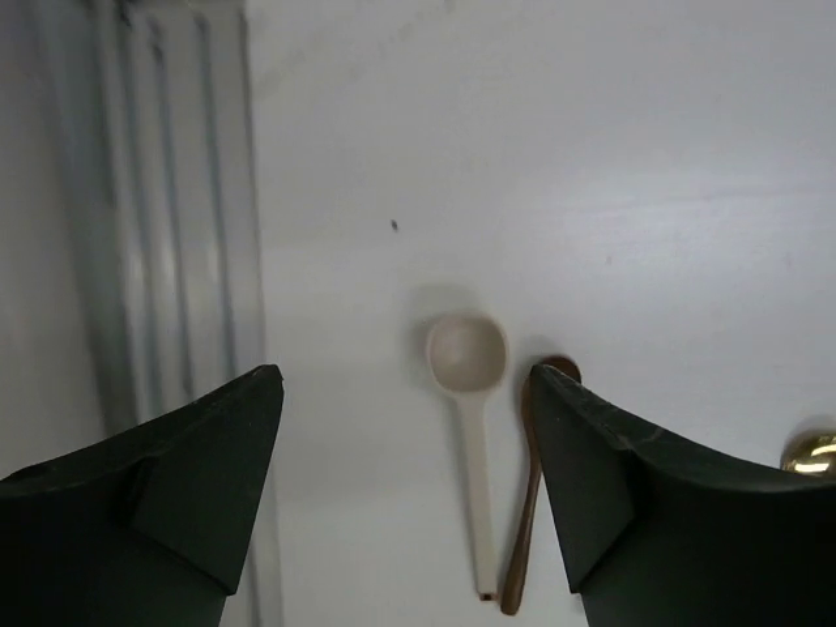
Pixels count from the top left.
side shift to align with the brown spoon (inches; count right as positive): 2.4
